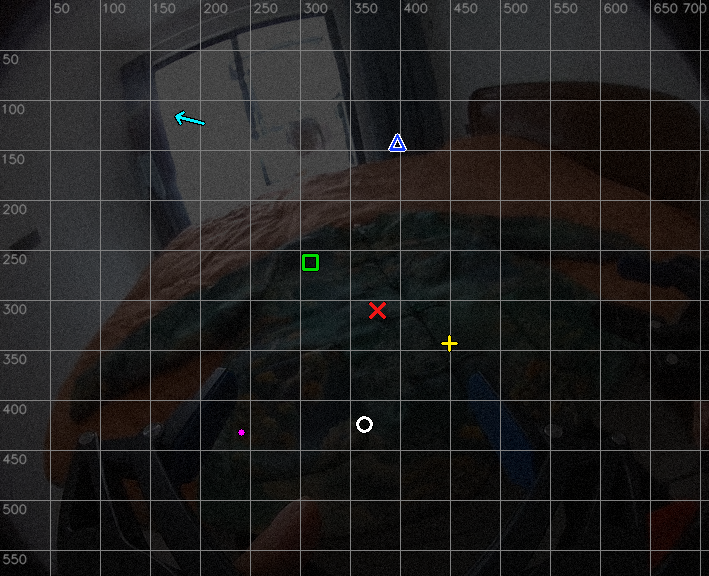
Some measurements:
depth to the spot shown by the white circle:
220 mm.
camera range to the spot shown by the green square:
514 mm.
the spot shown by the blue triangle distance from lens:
2188 mm.
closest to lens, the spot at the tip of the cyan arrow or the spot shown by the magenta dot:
The spot shown by the magenta dot.
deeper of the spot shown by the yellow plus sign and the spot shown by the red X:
The spot shown by the red X.
